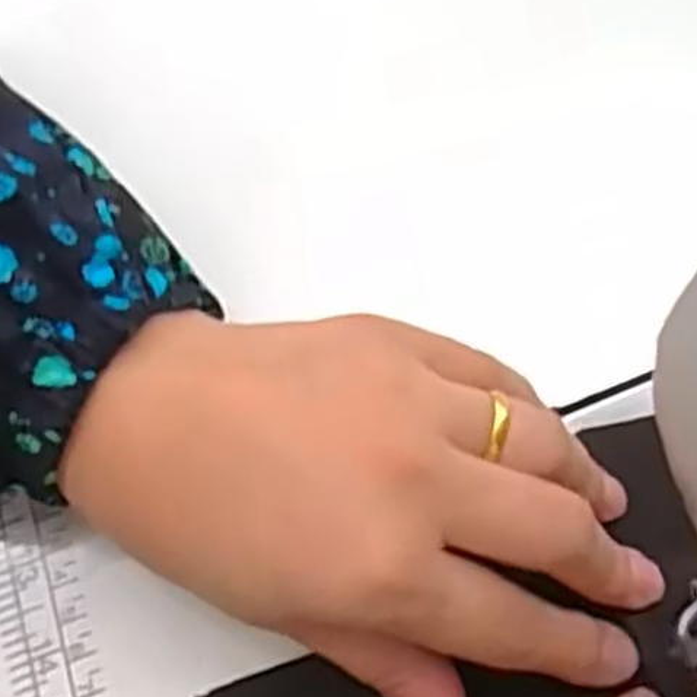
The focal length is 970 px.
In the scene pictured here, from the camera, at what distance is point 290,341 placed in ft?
0.846

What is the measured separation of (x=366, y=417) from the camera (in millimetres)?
236

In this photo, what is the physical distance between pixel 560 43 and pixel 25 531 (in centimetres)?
33.0

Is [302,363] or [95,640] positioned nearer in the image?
[302,363]

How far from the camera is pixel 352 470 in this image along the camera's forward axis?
0.756 feet

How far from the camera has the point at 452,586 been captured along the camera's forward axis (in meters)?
0.234

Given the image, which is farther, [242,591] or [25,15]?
[25,15]

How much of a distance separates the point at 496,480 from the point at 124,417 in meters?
0.092

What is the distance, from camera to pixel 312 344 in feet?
0.839

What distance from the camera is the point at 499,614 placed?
0.243 meters

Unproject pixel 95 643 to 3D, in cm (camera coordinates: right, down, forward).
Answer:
(-6.9, 7.9, 28.2)

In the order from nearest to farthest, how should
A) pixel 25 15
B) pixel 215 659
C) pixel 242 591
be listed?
pixel 242 591
pixel 215 659
pixel 25 15

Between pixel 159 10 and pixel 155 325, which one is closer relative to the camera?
pixel 155 325

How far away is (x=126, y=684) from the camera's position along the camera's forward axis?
0.912 feet

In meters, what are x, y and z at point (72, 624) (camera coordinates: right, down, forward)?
(-0.076, 0.075, 0.284)

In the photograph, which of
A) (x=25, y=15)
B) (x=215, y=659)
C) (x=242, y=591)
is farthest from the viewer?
(x=25, y=15)

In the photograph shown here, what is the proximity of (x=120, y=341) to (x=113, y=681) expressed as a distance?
0.095 m

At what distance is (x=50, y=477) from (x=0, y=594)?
0.055m

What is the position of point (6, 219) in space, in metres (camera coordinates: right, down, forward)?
(-0.085, -0.033, 0.243)

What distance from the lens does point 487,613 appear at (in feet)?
0.791

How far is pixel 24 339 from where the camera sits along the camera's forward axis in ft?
0.798
